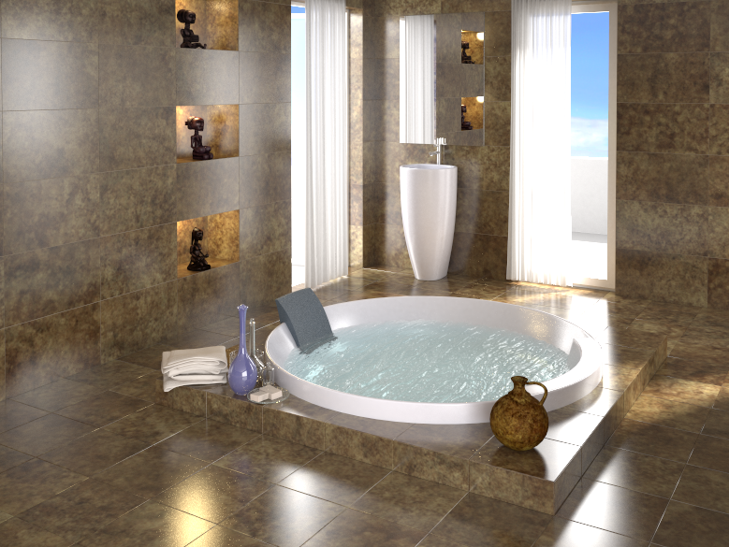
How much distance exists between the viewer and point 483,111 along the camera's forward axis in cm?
633

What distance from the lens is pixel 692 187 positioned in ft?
18.5

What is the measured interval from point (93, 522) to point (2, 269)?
1.53 meters

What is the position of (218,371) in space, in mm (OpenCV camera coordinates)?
(-701, 456, 4075)

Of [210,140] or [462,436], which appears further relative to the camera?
[210,140]

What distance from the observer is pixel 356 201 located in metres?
6.91

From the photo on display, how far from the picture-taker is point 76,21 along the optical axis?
4.16 m

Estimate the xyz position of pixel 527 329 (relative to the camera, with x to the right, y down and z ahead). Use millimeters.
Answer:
(966, 319, 4952)

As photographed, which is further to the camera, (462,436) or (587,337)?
(587,337)

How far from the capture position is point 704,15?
534cm

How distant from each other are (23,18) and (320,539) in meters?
2.80

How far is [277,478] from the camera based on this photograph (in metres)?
3.43

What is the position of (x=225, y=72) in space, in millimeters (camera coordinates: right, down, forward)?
(-918, -1313, 5204)

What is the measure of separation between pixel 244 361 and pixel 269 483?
67 centimetres

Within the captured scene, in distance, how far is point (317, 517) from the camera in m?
3.15

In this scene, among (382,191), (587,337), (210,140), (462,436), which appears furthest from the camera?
(382,191)

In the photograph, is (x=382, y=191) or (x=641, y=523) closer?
(x=641, y=523)

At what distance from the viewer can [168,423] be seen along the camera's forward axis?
395cm

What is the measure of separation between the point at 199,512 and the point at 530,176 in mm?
3903

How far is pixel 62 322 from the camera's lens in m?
4.43

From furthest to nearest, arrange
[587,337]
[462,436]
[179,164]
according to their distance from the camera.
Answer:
[179,164]
[587,337]
[462,436]

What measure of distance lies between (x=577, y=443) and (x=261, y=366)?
1.51 meters

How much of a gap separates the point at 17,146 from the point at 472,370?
257 cm
